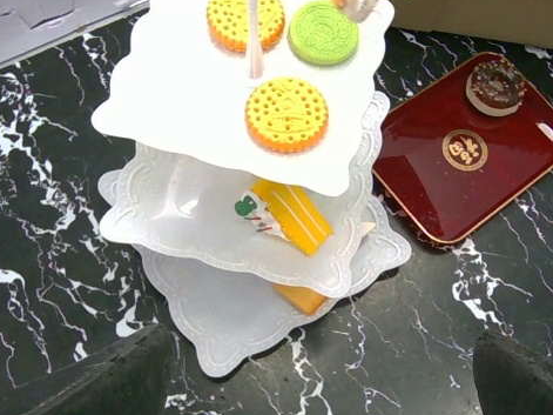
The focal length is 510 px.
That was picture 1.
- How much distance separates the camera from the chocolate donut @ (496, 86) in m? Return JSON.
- {"answer_m": 0.607}
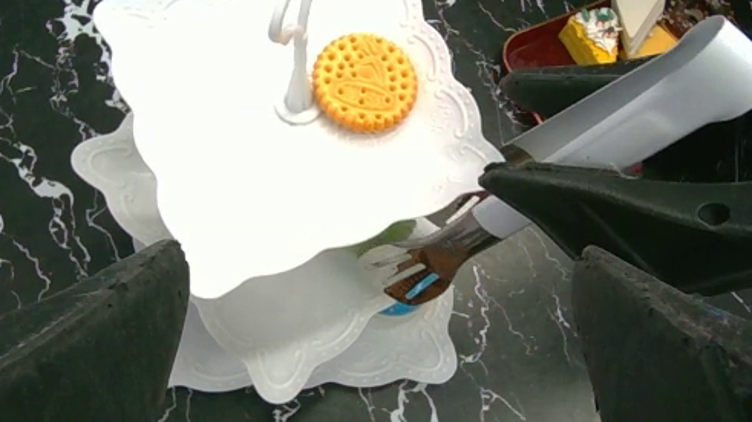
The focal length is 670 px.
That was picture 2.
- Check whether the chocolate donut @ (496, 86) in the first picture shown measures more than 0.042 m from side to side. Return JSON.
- {"answer": true}
